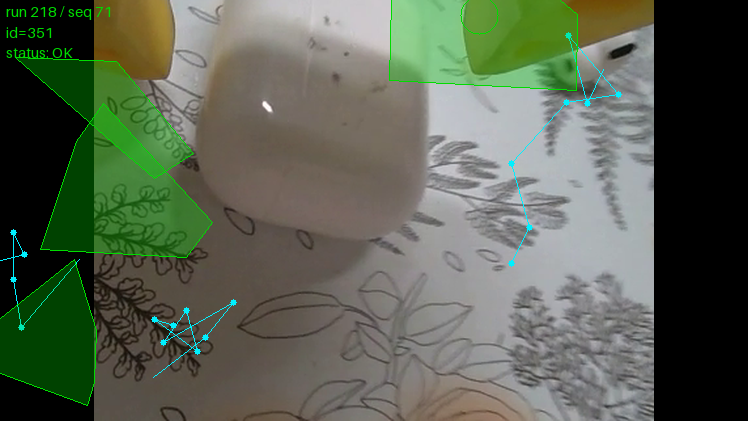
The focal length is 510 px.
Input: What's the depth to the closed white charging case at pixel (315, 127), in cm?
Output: 8.7
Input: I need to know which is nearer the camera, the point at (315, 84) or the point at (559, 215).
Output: point at (315, 84)
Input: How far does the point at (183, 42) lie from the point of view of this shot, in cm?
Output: 10.6
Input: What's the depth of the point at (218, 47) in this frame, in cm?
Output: 9.4
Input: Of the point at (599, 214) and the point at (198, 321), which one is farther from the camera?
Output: point at (599, 214)
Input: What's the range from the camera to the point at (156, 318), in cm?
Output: 8.3
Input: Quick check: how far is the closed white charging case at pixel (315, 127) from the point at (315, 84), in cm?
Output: 0.8
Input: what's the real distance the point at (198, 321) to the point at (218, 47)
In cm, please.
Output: 5.0
